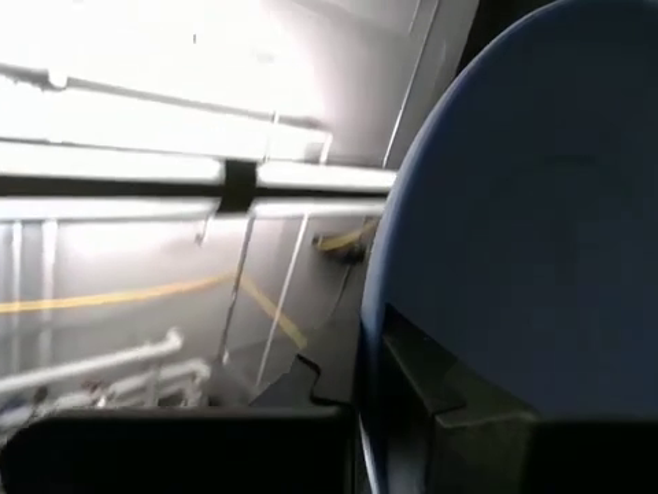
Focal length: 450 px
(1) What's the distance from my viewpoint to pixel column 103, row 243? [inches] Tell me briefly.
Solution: Along the camera's viewing axis, pixel column 103, row 243 is 82.5 inches out.
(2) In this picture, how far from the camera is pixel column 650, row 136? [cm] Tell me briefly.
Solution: Looking through the camera, pixel column 650, row 136 is about 15.0 centimetres away.
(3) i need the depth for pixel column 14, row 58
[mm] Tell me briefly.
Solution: Seen from the camera, pixel column 14, row 58 lies at a depth of 1427 millimetres.
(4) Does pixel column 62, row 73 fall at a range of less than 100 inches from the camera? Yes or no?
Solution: yes
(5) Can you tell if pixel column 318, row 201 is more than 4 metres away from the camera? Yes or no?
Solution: no
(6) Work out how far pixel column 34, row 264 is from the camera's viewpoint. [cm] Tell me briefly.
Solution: Measured from the camera, pixel column 34, row 264 is 191.5 centimetres away.
